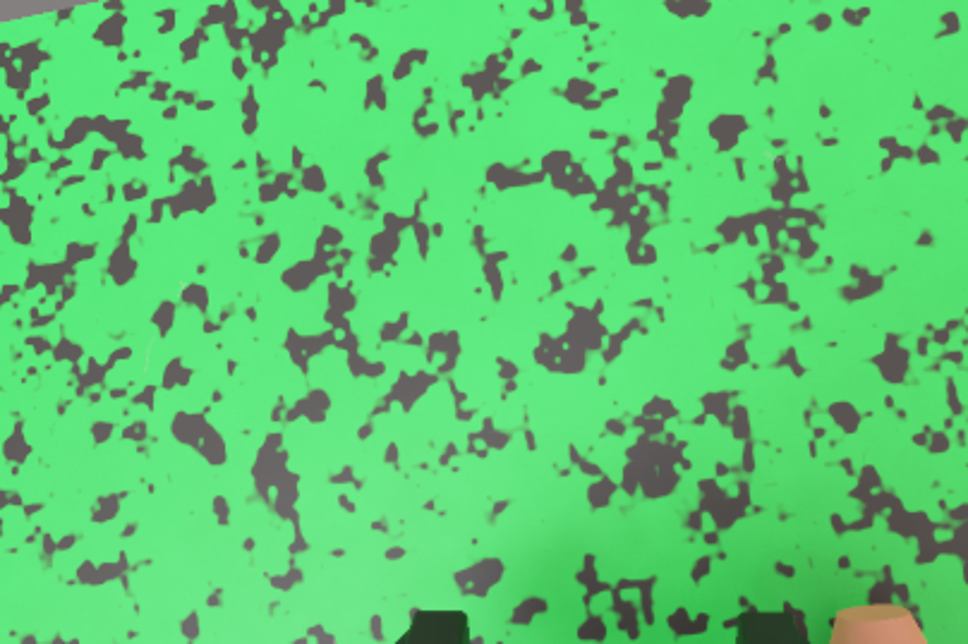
Q1. Where's the surface at (149,427) relative to the claw, left or right?
A1. Left.

Q2. Tell me the end-effector-frame translation to the surface at (53,429).
A2. 120 millimetres to the left, 11 millimetres up and 50 millimetres forward.

Q3. Looking at the image, is the surface at (736,104) situated on the gripper's left or right?
A3. Right.

